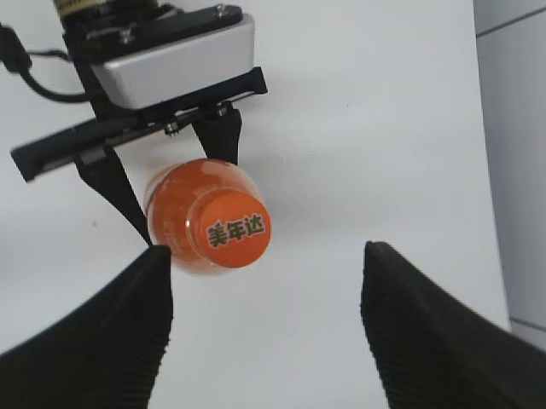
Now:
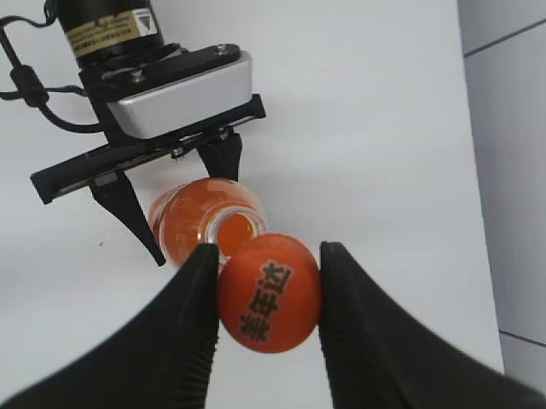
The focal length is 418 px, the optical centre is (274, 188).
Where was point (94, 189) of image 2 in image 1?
[80, 166]
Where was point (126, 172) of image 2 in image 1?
[116, 149]
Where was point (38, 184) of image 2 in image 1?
[19, 159]
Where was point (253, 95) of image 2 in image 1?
[254, 68]
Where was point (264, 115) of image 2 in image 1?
[265, 90]
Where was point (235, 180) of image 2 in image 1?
[234, 162]
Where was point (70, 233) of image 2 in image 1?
[58, 213]
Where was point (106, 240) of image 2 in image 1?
[100, 222]
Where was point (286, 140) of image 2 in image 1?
[288, 120]
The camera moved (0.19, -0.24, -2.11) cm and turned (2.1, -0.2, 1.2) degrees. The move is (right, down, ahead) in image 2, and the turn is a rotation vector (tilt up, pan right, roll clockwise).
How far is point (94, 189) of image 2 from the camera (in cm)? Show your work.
Match in image 1: (80, 166)
Lens distortion: small
Corrected for the turn = (80, 166) rotated by (-2.1, 0.2, -1.2) degrees = (82, 185)
Shift in x = 82 - 94 = -12 px
Pixels from centre = 82 - 274 = -192 px
Depth = (focal length · move right - pixels from centre · move ahead) / shift = (418 · 0.19 - (-192) · (-2.11)) / (-12) = (79.42 - 405.12) / (-12) = -325.7 / (-12) = 27.1 cm
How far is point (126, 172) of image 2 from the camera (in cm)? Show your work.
Match in image 1: (116, 149)
Lens distortion: small
Corrected for the turn = (116, 149) rotated by (-2.1, 0.2, -1.2) degrees = (117, 168)
Shift in x = 117 - 126 = -9 px, too small to triangulate
Estimated depth ≈ 38.7 cm
